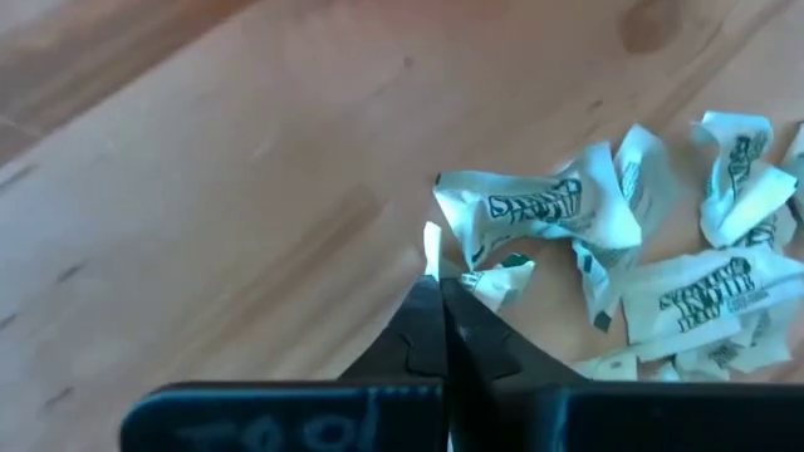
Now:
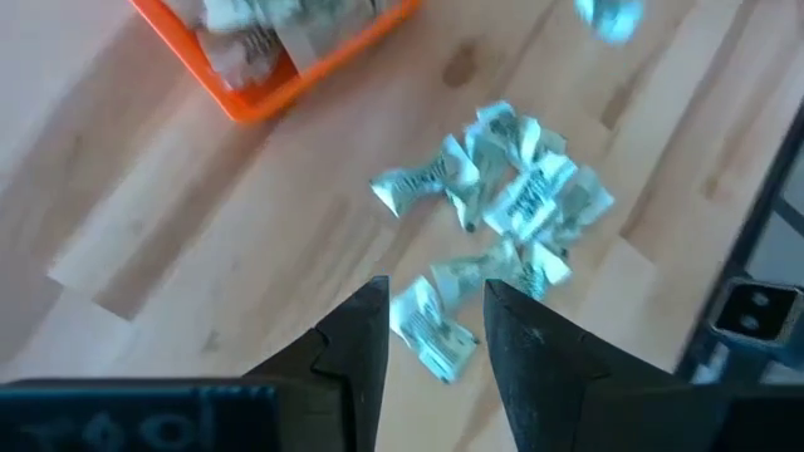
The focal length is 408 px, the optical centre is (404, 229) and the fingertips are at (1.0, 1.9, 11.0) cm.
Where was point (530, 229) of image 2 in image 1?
[684, 345]
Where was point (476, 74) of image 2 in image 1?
[678, 40]
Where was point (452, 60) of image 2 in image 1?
[641, 3]
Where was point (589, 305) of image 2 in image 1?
out of view
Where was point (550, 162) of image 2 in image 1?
[769, 261]
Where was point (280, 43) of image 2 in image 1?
out of view
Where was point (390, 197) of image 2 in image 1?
[467, 221]
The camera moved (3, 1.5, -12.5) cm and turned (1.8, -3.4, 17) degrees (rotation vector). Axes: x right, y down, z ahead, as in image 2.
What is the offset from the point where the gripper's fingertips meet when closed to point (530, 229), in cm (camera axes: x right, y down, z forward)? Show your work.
Same point in image 1: (684, 345)
Lens distortion: small
With the camera's turn undone = (684, 345) rotated by (-1.8, 3.4, -17) degrees = (748, 269)
Shift in x = 748 - 530 = 218 px
Pixels from centre = 748 - 404 = 344 px
Depth = (focal length * move right - pixels from centre * move ahead) / shift = (408 * 3 - 344 * (-12.5)) / 218 = (1224 - (-4300)) / 218 = 5524 / 218 = 25.3 cm
Right of the camera = (x - centre x) * depth / focal length = (530 - 404) * 25.3 / 408 = 7.8 cm
Down from the camera = (y - centre y) * depth / focal length = (229 - 229) * 25.3 / 408 = 0.0 cm
From the fingertips = (right, down, depth) - fingertips = (7.8, 0.0, 25.3) - (1.0, 1.9, 11.0) = (6.8, -1.9, 14.3) cm
Between the fingers? no
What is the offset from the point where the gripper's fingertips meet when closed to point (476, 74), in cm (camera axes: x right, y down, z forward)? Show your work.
Same point in image 1: (678, 40)
Lens distortion: small
With the camera's turn undone = (678, 40) rotated by (-1.8, 3.4, -17) degrees = (641, -28)
Shift in x = 641 - 476 = 165 px
Pixels from centre = 641 - 404 = 237 px
Depth = (focal length * move right - pixels from centre * move ahead) / shift = (408 * 3 - 237 * (-12.5)) / 165 = (1224 - (-2962.5)) / 165 = 4186.5 / 165 = 25.4 cm
Right of the camera = (x - centre x) * depth / focal length = (476 - 404) * 25.4 / 408 = 4.5 cm
Down from the camera = (y - centre y) * depth / focal length = (74 - 229) * 25.4 / 408 = -9.6 cm
From the fingertips = (right, down, depth) - fingertips = (4.5, -9.6, 25.4) - (1.0, 1.9, 11.0) = (3.5, -11.5, 14.4) cm
Between the fingers? no
